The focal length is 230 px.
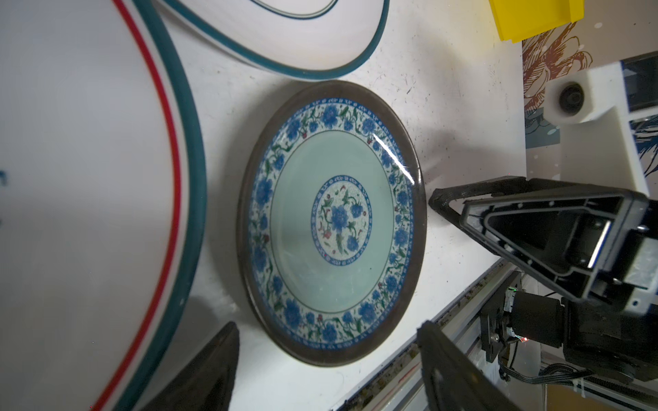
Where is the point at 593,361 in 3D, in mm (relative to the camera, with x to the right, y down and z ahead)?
(316, 178, 273)

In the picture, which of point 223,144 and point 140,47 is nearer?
point 140,47

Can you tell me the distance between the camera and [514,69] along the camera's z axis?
471 mm

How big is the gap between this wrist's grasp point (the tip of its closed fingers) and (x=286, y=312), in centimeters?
2.8

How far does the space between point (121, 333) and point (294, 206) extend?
0.266 ft

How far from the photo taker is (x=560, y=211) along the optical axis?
0.145 meters

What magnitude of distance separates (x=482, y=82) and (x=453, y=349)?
38.5 cm

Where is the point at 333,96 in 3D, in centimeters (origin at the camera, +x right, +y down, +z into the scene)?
(0.4, -5.5, 12.9)

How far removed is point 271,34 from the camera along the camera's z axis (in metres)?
0.113

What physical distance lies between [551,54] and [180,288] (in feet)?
2.646

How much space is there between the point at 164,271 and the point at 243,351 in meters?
0.052

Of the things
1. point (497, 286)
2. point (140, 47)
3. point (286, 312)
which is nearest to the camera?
point (140, 47)

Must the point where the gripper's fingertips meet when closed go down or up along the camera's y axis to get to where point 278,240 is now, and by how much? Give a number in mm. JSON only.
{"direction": "up", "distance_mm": 32}

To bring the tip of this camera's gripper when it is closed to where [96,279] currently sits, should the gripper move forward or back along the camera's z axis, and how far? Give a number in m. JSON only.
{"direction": "back", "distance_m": 0.018}

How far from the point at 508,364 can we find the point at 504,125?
1.290ft

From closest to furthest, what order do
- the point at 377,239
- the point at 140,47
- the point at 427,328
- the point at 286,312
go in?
the point at 140,47
the point at 427,328
the point at 286,312
the point at 377,239

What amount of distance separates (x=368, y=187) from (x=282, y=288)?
88 mm

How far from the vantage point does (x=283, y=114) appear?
0.337 ft

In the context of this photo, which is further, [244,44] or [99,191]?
[244,44]

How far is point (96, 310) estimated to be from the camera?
7.7cm

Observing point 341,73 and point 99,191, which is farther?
point 341,73

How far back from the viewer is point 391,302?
0.165 metres

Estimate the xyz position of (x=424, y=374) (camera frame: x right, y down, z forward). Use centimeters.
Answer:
(3.8, 6.3, 8.9)

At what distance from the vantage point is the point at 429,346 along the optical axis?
0.086m

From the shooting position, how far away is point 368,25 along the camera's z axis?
15.0 centimetres

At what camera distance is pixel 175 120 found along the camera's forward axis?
0.257 feet

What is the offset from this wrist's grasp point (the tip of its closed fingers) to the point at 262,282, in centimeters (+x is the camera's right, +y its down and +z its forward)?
(-2.9, -1.6, 1.0)
